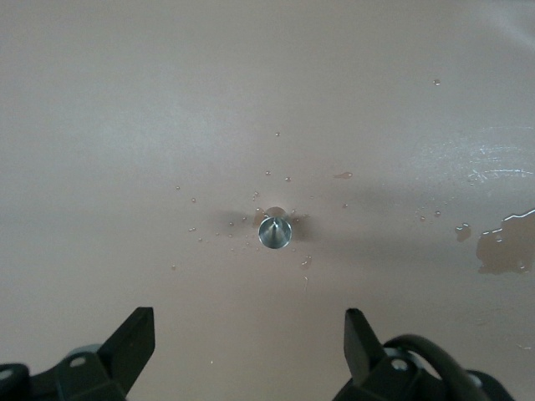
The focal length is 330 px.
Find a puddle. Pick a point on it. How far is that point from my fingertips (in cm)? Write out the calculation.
Where the fingertips would meet: pixel (249, 326), depth ≈ 16.4 cm
Puddle: pixel (506, 248), depth ≈ 58.1 cm
Ahead = object depth − fingertip depth = 58.1 − 16.4 = 41.7 cm
Right of the fingertips ≈ 43.8 cm
Down from the fingertips ≈ 1.8 cm
Total distance = √(ahead² + right² + down²) = √(41.7² + 43.8² + 1.8²) = 60.5 cm
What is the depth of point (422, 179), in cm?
56.7
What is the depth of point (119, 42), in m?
0.546
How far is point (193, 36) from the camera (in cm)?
54.3
